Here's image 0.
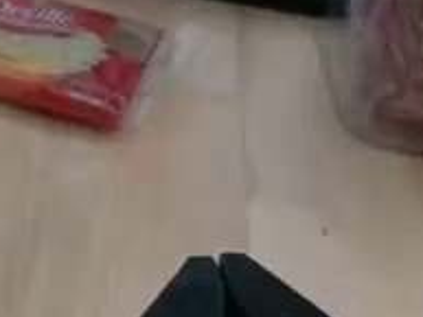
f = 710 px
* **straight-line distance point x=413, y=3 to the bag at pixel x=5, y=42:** 216 mm
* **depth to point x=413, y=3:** 365 mm
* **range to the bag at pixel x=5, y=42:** 385 mm
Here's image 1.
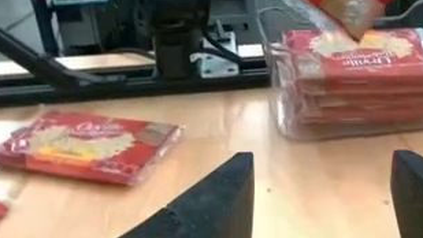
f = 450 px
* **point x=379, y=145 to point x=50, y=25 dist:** 2552 mm
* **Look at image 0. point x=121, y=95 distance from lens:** 377 mm
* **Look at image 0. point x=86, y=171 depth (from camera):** 339 mm
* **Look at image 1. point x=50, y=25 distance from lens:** 2675 mm
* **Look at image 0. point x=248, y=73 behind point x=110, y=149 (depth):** 85 mm
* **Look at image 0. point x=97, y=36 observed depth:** 412 mm
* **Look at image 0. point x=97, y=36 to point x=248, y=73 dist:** 96 mm
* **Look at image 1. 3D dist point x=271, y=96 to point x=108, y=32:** 2378 mm
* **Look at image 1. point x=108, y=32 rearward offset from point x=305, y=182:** 2357 mm
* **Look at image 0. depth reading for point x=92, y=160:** 347 mm
